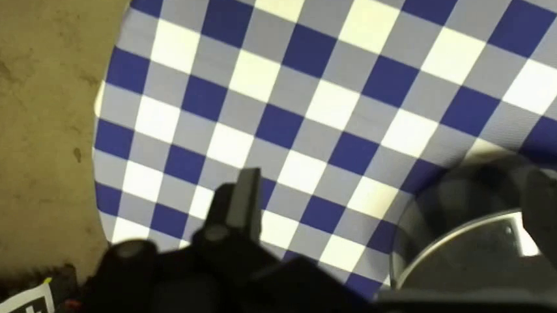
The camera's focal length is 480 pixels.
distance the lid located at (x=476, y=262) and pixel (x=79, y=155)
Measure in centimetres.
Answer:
Close to 145.1 cm.
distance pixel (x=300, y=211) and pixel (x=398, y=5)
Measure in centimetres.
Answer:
Close to 24.8 cm.
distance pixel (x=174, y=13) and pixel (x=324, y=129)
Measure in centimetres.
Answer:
Close to 18.3 cm.
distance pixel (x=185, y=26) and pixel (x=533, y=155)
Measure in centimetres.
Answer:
Close to 35.9 cm.
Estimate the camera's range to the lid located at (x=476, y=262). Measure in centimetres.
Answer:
Depth: 39.3 cm.
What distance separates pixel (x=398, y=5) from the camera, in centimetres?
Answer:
It's roughly 40.9 cm from the lens.
